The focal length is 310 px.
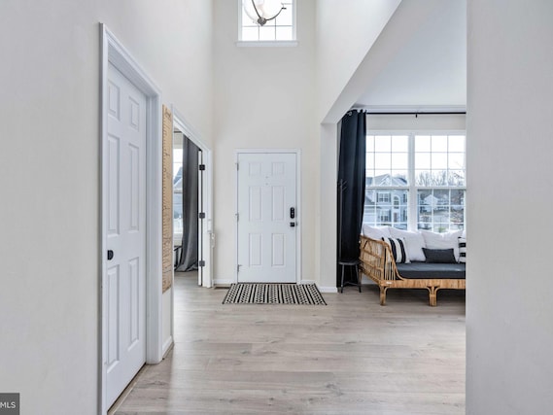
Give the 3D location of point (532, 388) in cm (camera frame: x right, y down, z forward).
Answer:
(69, 49, 87)

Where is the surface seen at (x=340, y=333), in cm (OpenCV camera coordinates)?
(58, 116, 287)

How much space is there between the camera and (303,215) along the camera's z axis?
4.63 metres

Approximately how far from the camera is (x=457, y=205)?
16.0 feet

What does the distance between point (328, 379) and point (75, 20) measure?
7.94ft

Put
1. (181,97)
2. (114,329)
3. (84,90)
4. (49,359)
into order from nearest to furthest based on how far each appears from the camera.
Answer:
(49,359) < (84,90) < (114,329) < (181,97)

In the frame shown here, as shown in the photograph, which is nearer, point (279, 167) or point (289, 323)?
point (289, 323)

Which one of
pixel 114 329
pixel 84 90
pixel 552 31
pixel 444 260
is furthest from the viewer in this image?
pixel 444 260

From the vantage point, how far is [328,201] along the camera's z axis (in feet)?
14.0

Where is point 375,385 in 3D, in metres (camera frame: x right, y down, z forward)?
(0.65, 1.17, 2.06)

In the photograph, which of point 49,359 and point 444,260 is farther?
point 444,260

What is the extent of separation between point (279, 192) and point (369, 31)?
9.01 ft

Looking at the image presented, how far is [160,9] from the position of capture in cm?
228

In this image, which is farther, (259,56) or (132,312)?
(259,56)

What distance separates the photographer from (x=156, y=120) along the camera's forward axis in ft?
7.35

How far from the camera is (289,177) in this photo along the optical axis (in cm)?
464

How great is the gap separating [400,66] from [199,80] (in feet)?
7.52

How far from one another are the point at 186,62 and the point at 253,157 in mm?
1817

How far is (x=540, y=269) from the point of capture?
86 centimetres

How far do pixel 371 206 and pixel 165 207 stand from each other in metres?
3.39

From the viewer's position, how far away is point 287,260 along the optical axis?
4.65m

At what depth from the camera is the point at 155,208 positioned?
87.6 inches

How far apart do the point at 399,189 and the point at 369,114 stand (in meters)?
1.24
